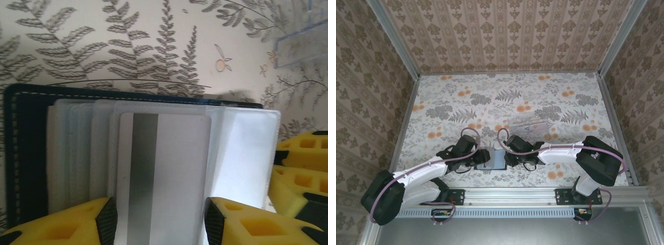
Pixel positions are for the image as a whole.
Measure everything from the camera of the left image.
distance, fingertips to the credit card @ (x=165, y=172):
1.6 cm
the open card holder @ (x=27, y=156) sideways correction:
Left: 5.2 cm
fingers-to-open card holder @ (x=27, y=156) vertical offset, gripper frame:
Up: 2.7 cm
